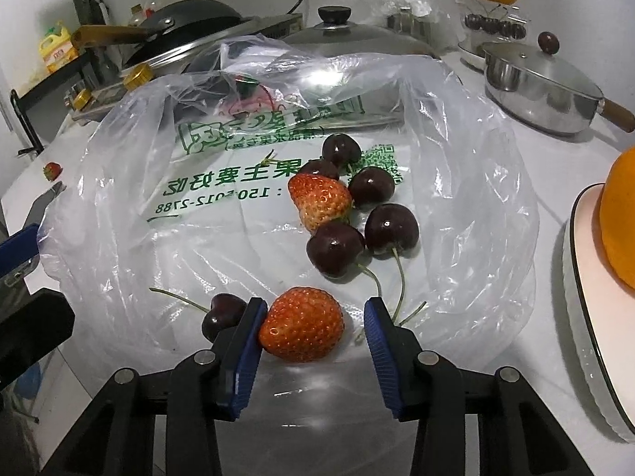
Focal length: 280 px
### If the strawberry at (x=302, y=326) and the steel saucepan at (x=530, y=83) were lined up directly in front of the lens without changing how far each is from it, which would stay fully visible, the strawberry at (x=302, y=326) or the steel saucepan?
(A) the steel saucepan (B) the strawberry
B

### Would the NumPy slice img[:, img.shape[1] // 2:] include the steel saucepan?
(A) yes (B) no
A

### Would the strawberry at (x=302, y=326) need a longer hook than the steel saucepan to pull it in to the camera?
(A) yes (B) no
B

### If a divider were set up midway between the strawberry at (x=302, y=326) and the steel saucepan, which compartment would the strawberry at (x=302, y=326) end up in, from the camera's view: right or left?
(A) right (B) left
B

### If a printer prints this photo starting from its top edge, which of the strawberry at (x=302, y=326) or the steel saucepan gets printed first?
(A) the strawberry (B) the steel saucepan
B

